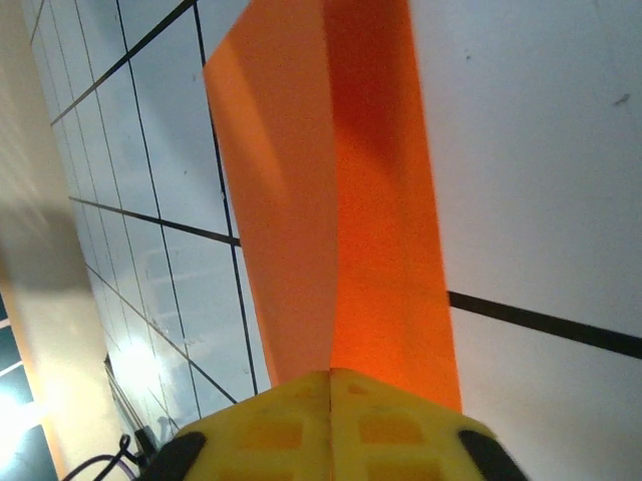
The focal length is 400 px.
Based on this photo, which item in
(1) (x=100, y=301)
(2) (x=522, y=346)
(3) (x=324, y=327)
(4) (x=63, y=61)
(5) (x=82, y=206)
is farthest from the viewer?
(1) (x=100, y=301)

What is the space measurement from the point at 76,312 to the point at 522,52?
2.491ft

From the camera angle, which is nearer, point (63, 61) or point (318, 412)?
point (318, 412)

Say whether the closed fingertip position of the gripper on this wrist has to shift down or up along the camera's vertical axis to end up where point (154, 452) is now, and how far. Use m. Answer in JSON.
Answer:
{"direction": "down", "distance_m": 0.231}

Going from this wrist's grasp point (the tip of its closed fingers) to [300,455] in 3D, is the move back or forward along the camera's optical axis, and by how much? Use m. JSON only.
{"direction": "back", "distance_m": 0.035}

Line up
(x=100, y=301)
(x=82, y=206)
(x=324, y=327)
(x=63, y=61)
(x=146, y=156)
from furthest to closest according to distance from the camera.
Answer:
(x=100, y=301), (x=82, y=206), (x=63, y=61), (x=146, y=156), (x=324, y=327)

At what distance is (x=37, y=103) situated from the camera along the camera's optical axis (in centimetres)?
59.5

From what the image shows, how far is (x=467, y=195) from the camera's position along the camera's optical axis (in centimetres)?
8.5

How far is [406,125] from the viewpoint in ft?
0.298

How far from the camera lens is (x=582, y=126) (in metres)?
0.066

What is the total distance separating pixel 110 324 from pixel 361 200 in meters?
0.539

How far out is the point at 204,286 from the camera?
0.727ft

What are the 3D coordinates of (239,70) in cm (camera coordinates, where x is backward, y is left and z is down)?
(-13.8, 2.8, -6.1)

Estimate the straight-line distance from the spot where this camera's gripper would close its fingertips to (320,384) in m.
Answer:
0.014

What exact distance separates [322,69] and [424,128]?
35 millimetres

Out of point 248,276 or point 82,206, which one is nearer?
point 248,276

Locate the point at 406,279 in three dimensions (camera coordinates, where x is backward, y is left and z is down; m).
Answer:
(-0.102, -0.022, 0.009)

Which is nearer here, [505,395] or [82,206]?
[505,395]

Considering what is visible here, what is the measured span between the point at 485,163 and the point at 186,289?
0.210 meters

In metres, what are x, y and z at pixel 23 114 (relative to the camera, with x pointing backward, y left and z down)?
(-0.587, 0.444, -0.195)

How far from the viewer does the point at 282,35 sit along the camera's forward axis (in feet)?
0.376

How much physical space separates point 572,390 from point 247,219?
0.121 metres

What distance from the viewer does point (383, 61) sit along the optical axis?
91 millimetres

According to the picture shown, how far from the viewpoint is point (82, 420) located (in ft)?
2.272

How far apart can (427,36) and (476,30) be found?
0.011m

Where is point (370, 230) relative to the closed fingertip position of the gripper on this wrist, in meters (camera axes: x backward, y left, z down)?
(-0.013, -0.011, -0.038)

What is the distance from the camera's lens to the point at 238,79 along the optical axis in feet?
0.459
